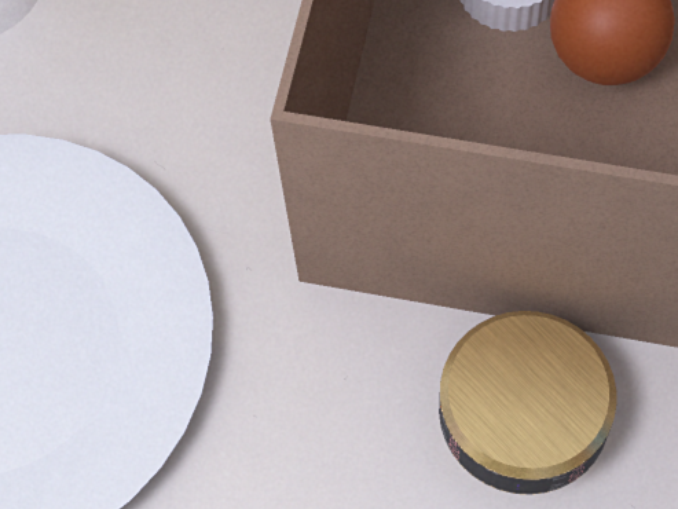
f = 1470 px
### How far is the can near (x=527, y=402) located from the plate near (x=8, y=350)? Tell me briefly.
The straight-line distance between the can near (x=527, y=402) and the plate near (x=8, y=350) is 26.5cm.

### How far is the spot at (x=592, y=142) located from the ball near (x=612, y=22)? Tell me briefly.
The straight-line distance between the spot at (x=592, y=142) and the ball near (x=612, y=22) is 7.2cm.

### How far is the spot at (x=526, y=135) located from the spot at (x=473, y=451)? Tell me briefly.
The straight-line distance between the spot at (x=526, y=135) and the spot at (x=473, y=451) is 19.3cm.

